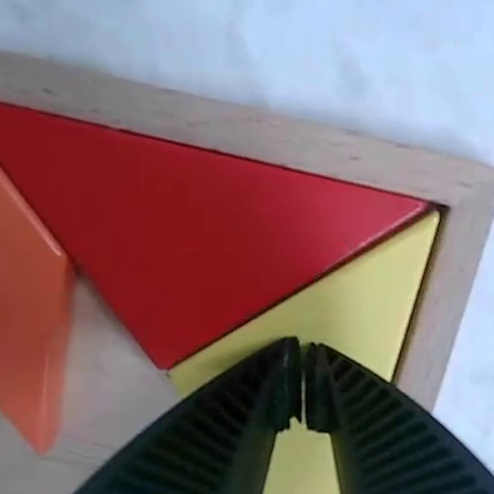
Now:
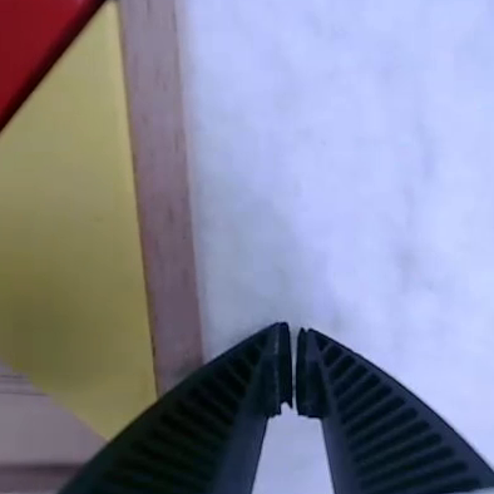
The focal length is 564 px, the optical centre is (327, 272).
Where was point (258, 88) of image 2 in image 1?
out of view
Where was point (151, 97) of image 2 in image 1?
[448, 284]
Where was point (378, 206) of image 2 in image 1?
out of view
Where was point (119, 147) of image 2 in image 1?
[409, 315]
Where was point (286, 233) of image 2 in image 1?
out of view
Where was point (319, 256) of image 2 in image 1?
out of view
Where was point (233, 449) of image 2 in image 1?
on the gripper
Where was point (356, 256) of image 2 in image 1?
out of view
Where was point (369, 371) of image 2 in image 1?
on the gripper
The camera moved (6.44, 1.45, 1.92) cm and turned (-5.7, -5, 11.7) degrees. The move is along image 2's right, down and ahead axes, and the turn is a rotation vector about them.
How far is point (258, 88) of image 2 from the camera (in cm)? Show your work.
Same point in image 1: out of view, so can't triangulate
Depth: about 10.3 cm
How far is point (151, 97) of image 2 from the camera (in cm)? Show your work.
Same point in image 1: (448, 284)
Lens distortion: small
Without the rotation = (448, 284) rotated by (5.7, 5, -11.7) degrees = (495, 197)
Disparity in x = 495 - 151 = 344 px
Pixels from centre = 495 - 327 = 168 px
Depth = (focal length * move right - pixels from centre * move ahead) / disparity = (564 * 6.44 - 168 * 1.92) / 344 = (3632.16 - 322.56) / 344 = 3309.6 / 344 = 9.6 cm
